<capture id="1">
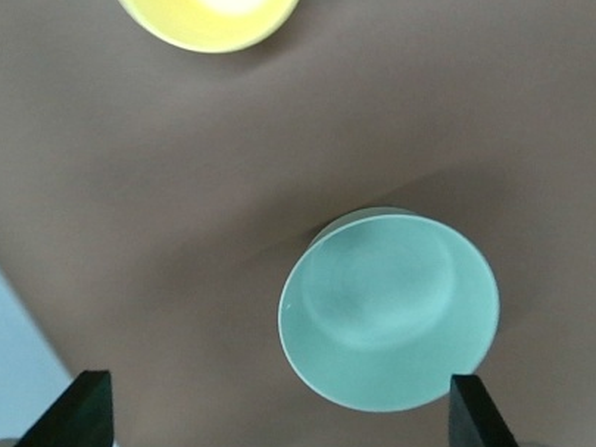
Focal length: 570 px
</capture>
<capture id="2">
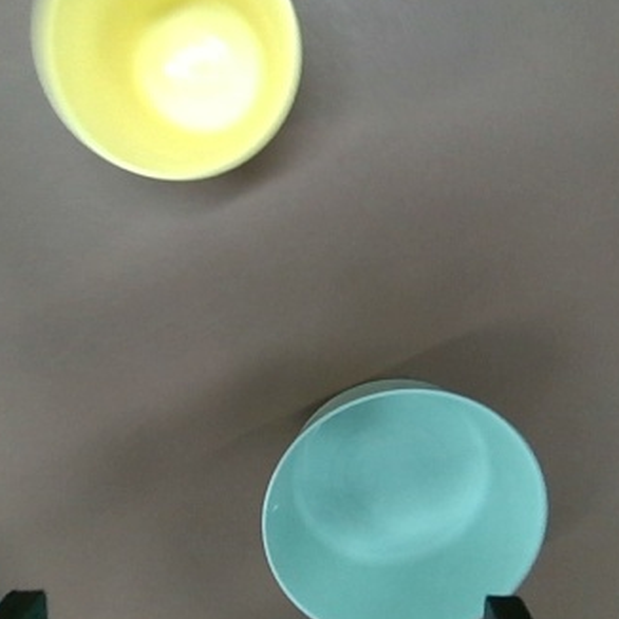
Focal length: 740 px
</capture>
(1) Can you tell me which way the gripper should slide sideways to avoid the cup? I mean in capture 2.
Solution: Left
